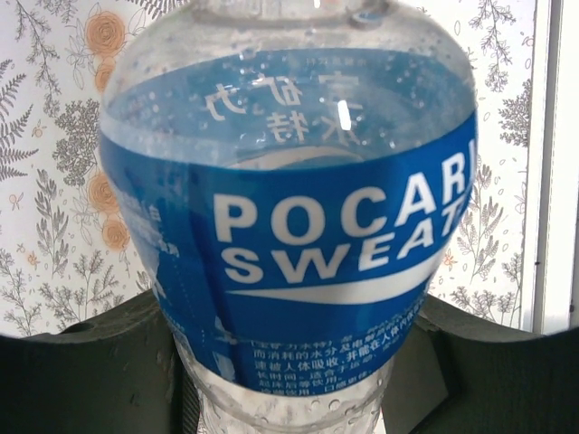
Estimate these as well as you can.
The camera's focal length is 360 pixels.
which one closer to camera, the spot at (514, 61) or the spot at (434, 387)?
spot at (434, 387)

Work out how far the spot at (52, 209) is from the spot at (514, 61). (in inches) Number only.
17.4

How far off is the spot at (156, 387) from whoever took this picture in inches? Number only.
3.3

